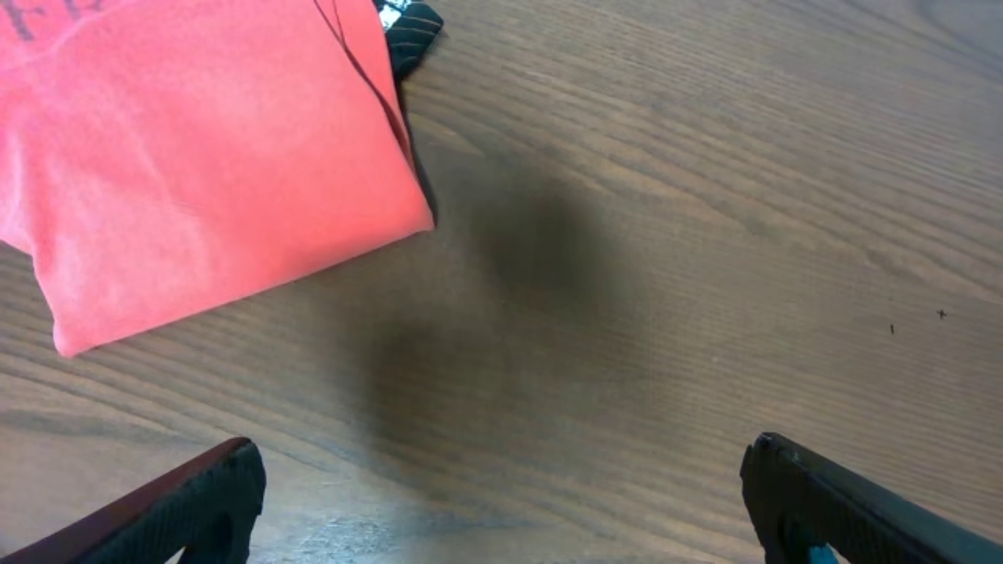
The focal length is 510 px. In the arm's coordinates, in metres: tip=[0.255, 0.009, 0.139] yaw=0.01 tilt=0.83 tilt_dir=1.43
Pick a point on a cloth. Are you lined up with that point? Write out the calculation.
Cloth: pixel (207, 174)
Where the gripper would land if lowered straight down: (448, 469)
Error right in the picture ≈ -0.110 m
Error up in the picture ≈ 0.115 m
Picture right, in the arm's axes = (cos(yaw), sin(yaw)) = (cos(0.01), sin(0.01)) = (1.000, 0.010)
Picture up, in the arm's axes = (-sin(yaw), cos(yaw)) = (-0.010, 1.000)
Move = error right · picture right + error up · picture up = -0.110 · (1.000, 0.010) + 0.115 · (-0.010, 1.000) = (-0.111, 0.114) m
New position = tip + move = (0.255, 0.009) + (-0.111, 0.114) = (0.144, 0.123) m
Distance to move = √((-0.111)² + 0.114²) = 0.159 m
Lined up (within 0.02 m)? 0.159 ≥ 0.02, so no
